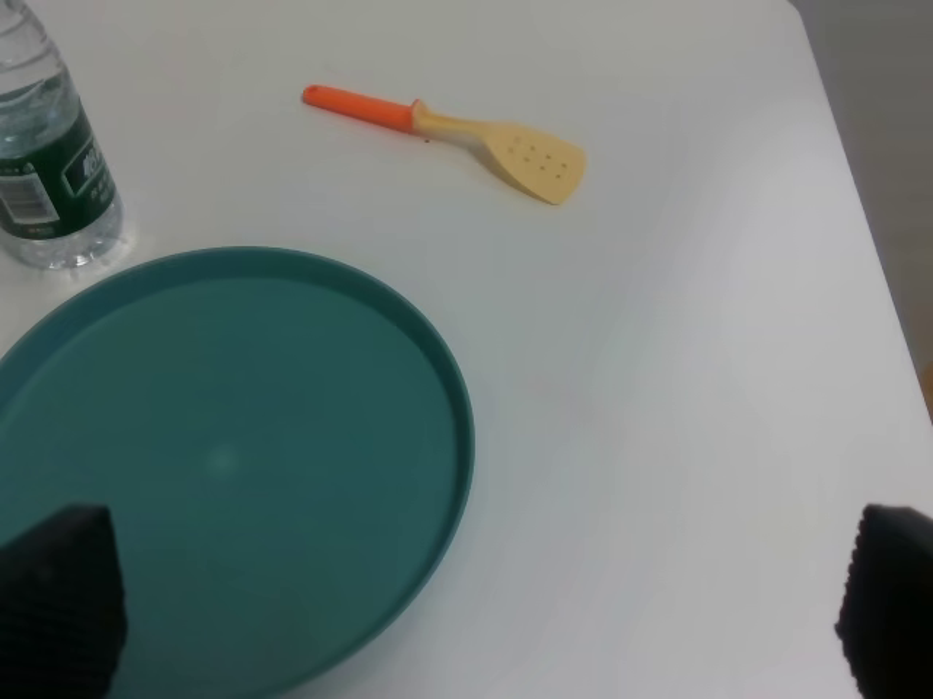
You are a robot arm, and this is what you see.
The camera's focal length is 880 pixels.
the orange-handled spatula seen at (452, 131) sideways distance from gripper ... 0.4 inches to the left
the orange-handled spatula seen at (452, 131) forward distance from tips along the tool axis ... 17.5 inches
